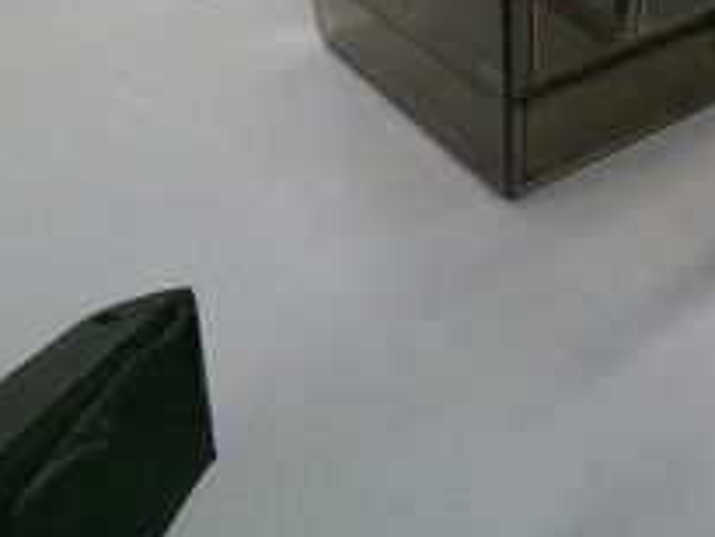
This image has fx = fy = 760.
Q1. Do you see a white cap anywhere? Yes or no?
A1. No

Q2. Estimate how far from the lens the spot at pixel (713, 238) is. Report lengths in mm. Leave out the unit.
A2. 212

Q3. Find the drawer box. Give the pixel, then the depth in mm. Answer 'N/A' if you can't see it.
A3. (566, 5), 201 mm

